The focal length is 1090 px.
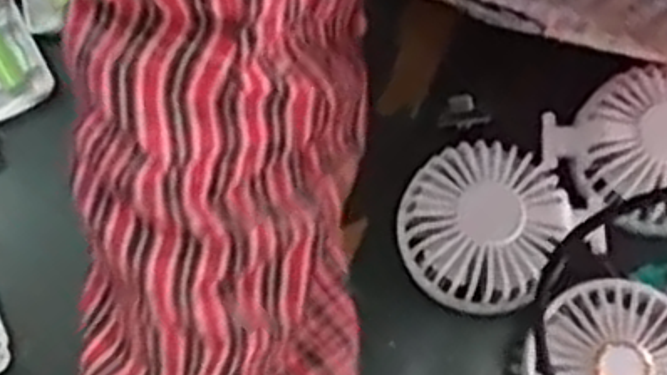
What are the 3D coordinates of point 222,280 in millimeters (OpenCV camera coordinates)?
(-39, 33, 385)

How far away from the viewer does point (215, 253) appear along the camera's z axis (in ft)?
1.25

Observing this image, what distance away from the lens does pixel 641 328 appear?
1.832 ft

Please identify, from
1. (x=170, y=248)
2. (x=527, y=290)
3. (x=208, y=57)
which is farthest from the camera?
(x=527, y=290)

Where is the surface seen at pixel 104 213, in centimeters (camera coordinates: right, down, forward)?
(-8.1, 0.9, 38.2)

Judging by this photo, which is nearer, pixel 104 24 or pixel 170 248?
pixel 104 24

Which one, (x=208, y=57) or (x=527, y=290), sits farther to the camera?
(x=527, y=290)

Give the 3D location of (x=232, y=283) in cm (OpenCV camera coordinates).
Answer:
(-3.6, 3.4, 38.6)

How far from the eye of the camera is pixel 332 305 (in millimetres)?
451

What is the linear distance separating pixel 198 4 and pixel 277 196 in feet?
0.31

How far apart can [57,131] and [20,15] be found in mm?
72

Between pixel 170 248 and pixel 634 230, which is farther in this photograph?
pixel 634 230

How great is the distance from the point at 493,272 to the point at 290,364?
16.2 centimetres

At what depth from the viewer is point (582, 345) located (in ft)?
1.83

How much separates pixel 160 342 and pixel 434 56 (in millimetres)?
317

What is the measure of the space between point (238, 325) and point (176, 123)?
3.17 inches

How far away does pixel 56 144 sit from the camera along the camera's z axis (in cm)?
63.3

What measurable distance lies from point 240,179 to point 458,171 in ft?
0.76

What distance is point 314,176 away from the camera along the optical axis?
1.308 feet

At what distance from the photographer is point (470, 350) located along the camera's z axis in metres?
0.60

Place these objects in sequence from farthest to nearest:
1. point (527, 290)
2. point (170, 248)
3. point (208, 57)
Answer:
point (527, 290), point (170, 248), point (208, 57)

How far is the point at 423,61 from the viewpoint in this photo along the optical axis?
0.65 meters

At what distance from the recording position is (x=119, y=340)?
41.0 centimetres
